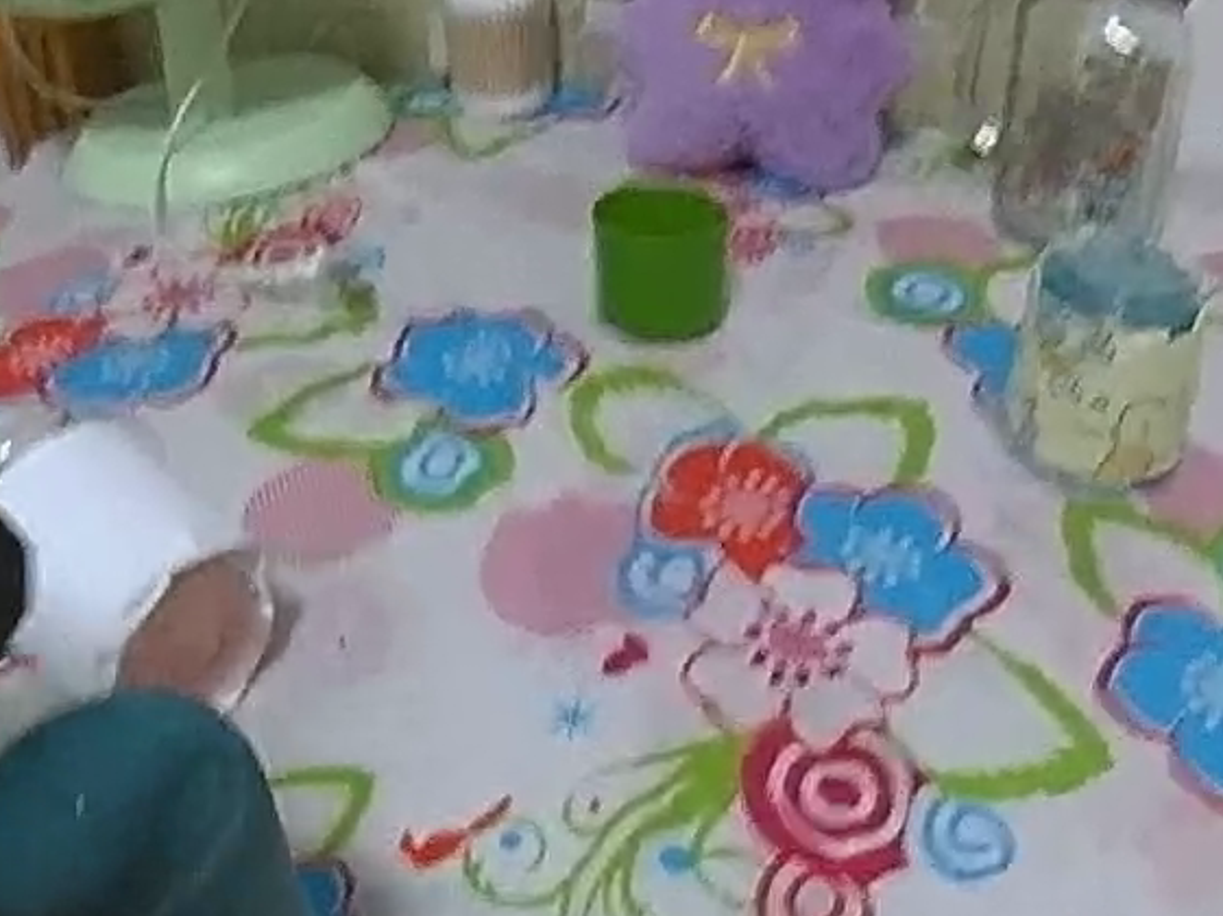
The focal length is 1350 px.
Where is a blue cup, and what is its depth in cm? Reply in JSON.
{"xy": [116, 862], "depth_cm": 20.0}
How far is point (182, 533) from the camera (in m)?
0.339
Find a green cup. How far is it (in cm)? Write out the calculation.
Position in the image: (661, 240)
Opposite edges: (596, 262), (729, 262)
Apparent span = 729 - 596 = 133 px
True span: about 5.0 cm
Depth = focal length * true span / apparent span = 1350 * 5.0 / 133 = 50.8 cm
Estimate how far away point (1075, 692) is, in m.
0.362
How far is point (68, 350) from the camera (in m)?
0.528
